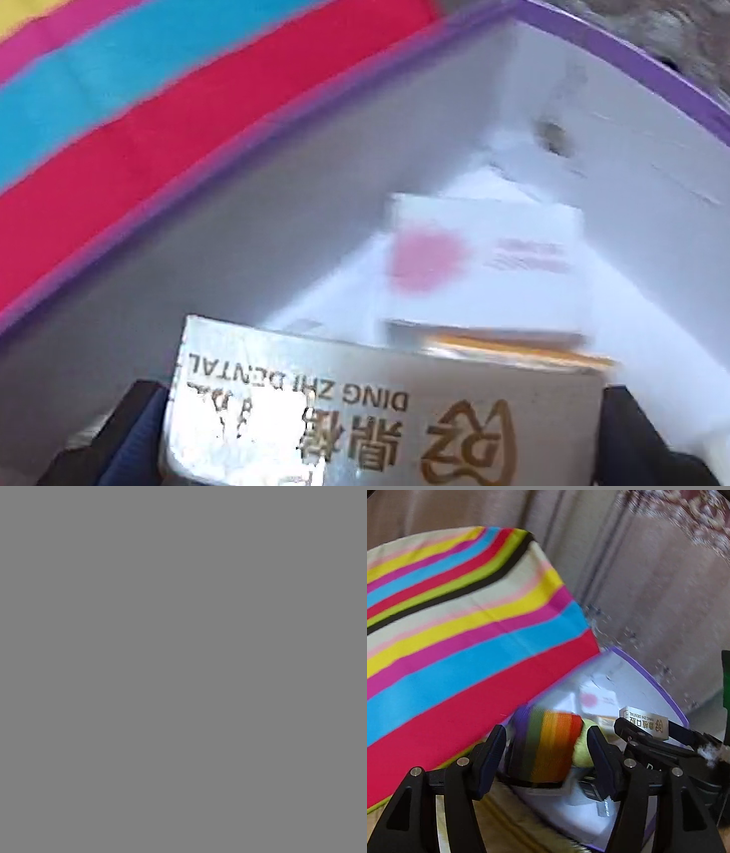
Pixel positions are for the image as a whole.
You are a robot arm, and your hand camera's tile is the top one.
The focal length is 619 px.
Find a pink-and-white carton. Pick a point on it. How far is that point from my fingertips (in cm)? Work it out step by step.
Where the fingertips would meet: pixel (386, 392), depth ≈ 12.9 cm
Pink-and-white carton: pixel (484, 260), depth ≈ 27.1 cm
Forward = object depth - fingertip depth = 27.1 - 12.9 = 14.2 cm
Right of the fingertips ≈ 4.5 cm
Down from the fingertips ≈ -2.0 cm
Total distance = sqrt(forward^2 + right^2 + down^2) = sqrt(14.2^2 + 4.5^2 + (-2.0)^2) = 15.0 cm
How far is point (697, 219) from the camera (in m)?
0.250
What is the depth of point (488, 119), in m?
0.312
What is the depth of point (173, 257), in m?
0.213
